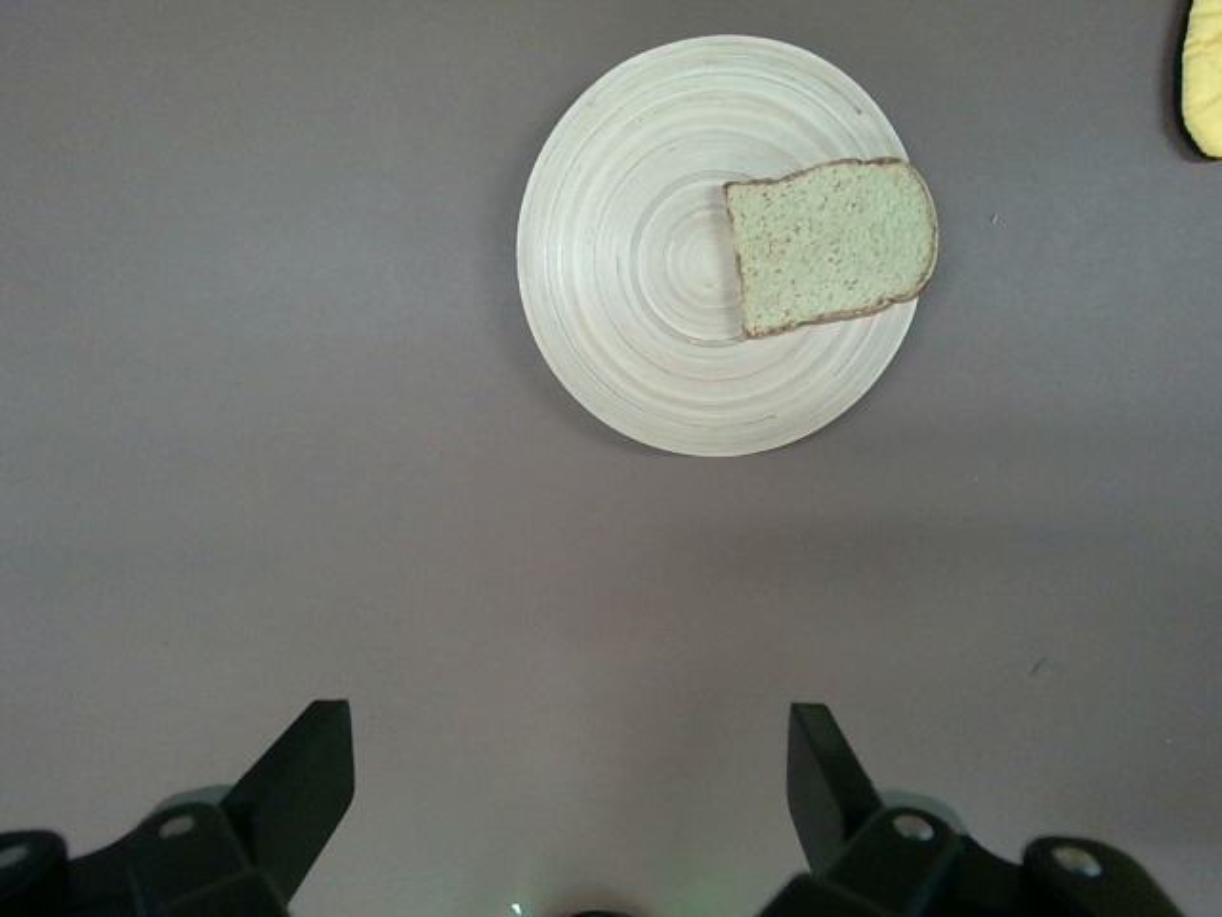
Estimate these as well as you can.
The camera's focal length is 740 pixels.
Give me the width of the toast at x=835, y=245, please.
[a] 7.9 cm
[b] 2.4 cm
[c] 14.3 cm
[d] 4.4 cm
[c]
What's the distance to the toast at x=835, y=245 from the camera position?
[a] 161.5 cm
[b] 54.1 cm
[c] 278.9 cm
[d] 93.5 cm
[b]
